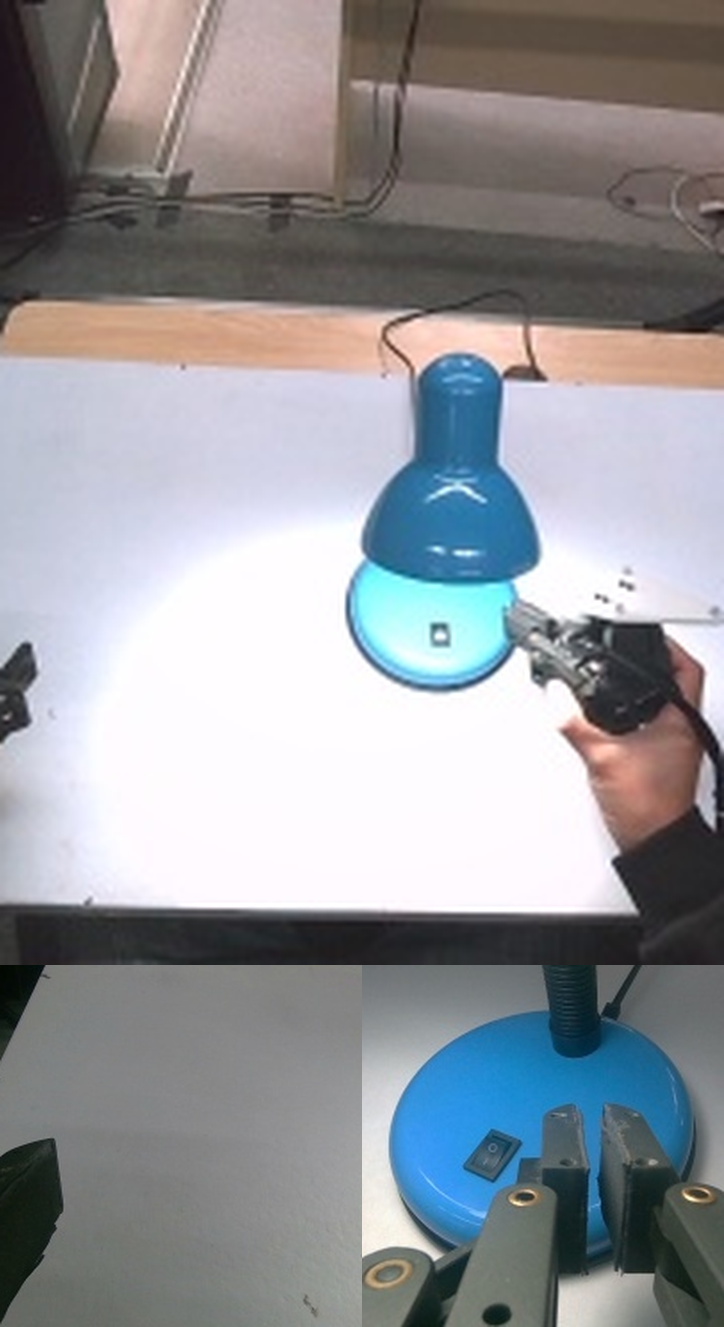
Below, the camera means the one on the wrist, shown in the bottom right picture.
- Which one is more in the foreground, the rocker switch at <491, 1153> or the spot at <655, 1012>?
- I'd say the rocker switch at <491, 1153>.
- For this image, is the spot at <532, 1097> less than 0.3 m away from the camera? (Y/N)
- Y.
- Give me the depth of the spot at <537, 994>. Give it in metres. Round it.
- The depth is 0.26 m.
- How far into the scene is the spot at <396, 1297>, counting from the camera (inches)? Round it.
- 2 in or so.
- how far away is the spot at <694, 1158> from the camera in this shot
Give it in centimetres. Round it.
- About 17 cm.
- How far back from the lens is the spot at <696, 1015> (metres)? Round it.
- About 0.23 m.
